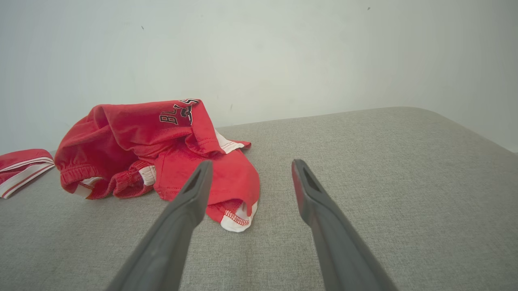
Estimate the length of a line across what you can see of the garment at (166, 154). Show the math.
Real span ≈ 23.5 cm
Opposite edges: (68, 132), (257, 175)
Apparent span = √((257 - 68)² + (175 - 132)²) = 194 px
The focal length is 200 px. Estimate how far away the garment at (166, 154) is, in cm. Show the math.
Distance = focal length · real span / apparent span = 200 · 23.5 / 194 = 24.2 cm
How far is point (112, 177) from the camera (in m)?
0.241
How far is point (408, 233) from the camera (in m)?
0.177
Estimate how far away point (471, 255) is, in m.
0.153
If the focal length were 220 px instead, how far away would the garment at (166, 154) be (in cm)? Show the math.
Distance = focal length · real span / apparent span = 220 · 23.5 / 194 = 26.6 cm
